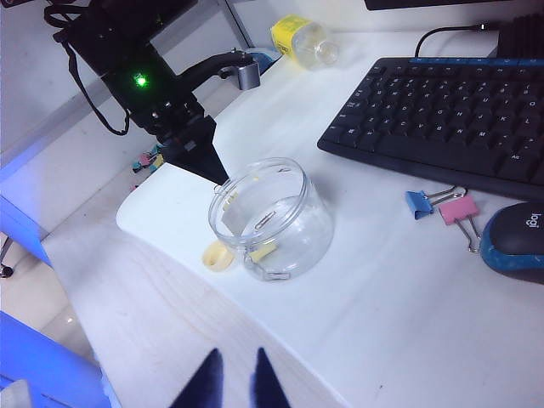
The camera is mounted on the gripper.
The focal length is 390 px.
Which way should the keyboard seen at (452, 121) slide to get farther from the centre of the photo, right or left?
right
Which side edge, right or left, could the mouse reach only after the longer sideways trip?
left
